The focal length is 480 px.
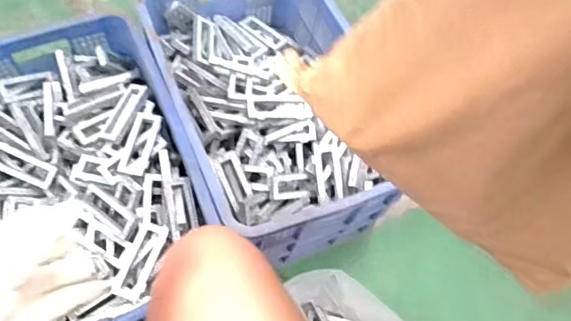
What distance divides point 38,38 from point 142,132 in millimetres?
277

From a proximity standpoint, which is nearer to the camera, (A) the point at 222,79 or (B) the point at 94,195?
(B) the point at 94,195

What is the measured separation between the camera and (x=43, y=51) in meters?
0.84

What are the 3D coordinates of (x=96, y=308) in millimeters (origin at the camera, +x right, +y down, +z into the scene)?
(-286, 223, 712)

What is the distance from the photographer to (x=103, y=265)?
2.381 ft

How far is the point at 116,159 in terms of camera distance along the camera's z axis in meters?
0.77

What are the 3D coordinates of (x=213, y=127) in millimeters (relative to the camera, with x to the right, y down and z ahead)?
(-125, -58, 825)

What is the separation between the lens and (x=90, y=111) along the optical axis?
2.664 feet

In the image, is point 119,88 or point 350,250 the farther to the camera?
point 350,250

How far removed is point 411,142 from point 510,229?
107 millimetres

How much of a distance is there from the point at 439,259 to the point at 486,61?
0.83 meters

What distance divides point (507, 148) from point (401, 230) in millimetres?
788

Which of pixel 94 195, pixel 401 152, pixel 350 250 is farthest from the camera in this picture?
pixel 350 250

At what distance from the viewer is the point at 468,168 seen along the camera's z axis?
0.29 meters

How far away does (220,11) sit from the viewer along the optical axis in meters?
1.01

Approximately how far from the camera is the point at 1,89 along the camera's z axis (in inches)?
31.26

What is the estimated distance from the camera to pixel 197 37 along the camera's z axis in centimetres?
93.2

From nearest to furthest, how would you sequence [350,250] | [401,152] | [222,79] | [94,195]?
1. [401,152]
2. [94,195]
3. [222,79]
4. [350,250]

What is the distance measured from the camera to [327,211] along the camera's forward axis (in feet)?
2.47

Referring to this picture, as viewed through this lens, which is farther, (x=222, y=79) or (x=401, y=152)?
(x=222, y=79)

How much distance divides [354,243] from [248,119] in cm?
37.3

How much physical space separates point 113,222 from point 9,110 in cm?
26.7

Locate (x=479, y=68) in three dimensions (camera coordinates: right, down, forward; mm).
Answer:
(93, -44, 236)
